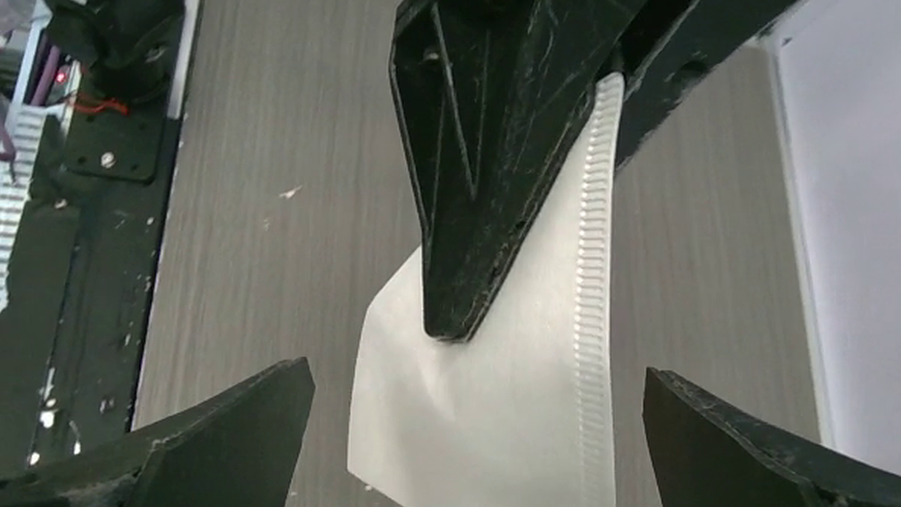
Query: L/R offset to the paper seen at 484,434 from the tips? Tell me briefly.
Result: Roughly 0.1 in right.
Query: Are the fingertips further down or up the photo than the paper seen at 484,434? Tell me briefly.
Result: The fingertips are further up in the photo.
